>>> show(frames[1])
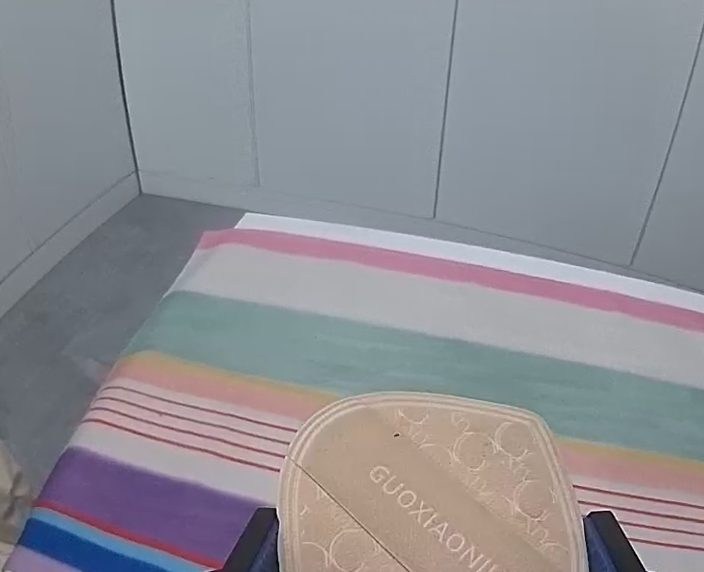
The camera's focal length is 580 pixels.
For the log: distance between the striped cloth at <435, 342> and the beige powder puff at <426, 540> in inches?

15.4 inches

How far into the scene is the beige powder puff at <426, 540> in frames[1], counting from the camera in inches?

4.0 inches

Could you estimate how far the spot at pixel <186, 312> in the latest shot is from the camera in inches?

20.5 inches

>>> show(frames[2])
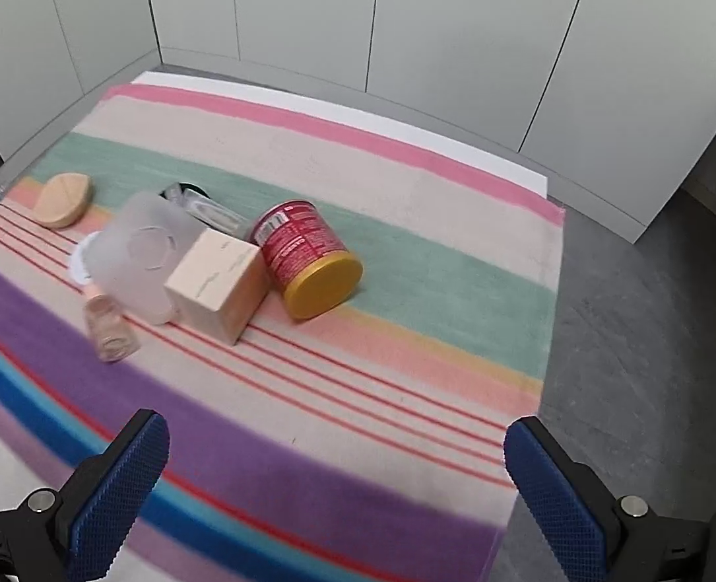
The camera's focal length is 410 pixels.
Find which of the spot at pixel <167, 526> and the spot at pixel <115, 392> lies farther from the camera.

the spot at pixel <115, 392>

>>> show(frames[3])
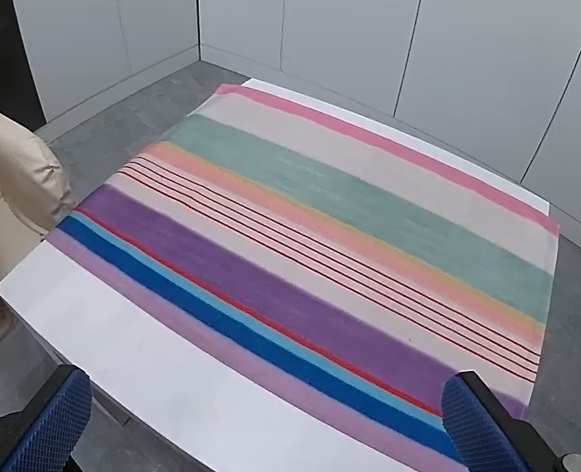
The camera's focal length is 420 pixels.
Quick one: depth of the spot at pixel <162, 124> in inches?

56.0 inches

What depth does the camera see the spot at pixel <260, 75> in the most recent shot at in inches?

64.4 inches

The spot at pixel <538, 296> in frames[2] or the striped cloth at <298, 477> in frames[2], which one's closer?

the striped cloth at <298, 477> in frames[2]

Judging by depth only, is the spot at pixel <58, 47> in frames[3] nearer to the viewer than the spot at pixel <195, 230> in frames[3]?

nope

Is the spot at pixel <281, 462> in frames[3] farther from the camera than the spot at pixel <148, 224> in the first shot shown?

nope

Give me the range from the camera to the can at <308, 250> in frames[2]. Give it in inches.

10.2 inches

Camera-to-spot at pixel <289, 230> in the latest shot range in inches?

19.6 inches

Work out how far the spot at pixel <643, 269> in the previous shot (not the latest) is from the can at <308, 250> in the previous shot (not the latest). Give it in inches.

46.0 inches

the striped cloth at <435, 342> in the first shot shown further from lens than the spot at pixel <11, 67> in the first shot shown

nope

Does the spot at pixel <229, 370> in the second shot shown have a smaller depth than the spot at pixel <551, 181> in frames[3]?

yep

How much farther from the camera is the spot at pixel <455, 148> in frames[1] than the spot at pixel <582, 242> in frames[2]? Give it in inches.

9.0 inches

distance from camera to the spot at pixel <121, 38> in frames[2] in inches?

43.4 inches

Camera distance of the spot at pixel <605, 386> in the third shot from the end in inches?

17.6 inches

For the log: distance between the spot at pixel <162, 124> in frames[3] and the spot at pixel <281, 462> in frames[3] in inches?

52.2 inches

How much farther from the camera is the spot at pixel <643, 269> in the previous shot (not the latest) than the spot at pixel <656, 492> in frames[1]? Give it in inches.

25.5 inches

